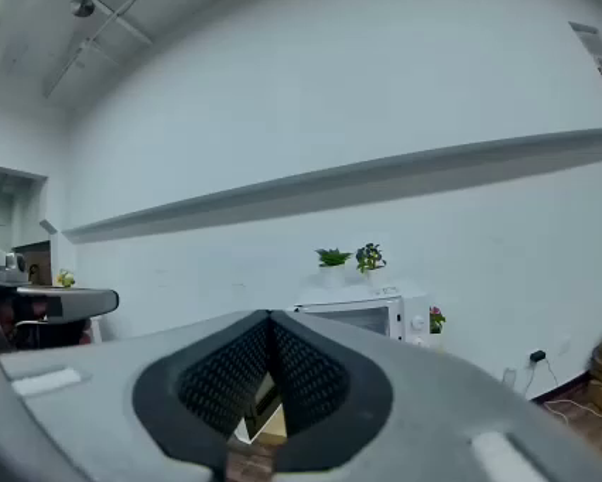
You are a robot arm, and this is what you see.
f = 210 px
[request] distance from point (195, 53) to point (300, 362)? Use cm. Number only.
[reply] 187.7
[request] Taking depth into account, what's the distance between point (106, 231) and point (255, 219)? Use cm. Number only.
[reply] 162.6
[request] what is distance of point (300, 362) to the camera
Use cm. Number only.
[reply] 8.9
